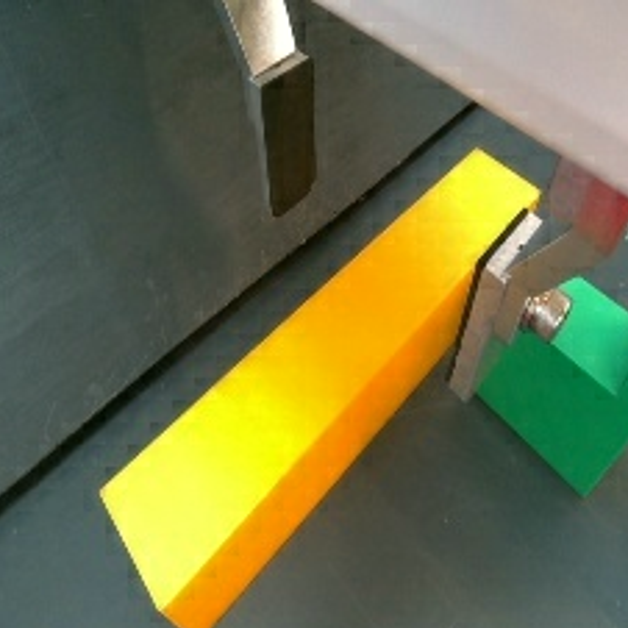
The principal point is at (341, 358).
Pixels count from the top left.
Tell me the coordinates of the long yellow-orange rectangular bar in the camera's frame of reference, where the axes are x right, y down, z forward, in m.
-0.041, 0.033, 0.132
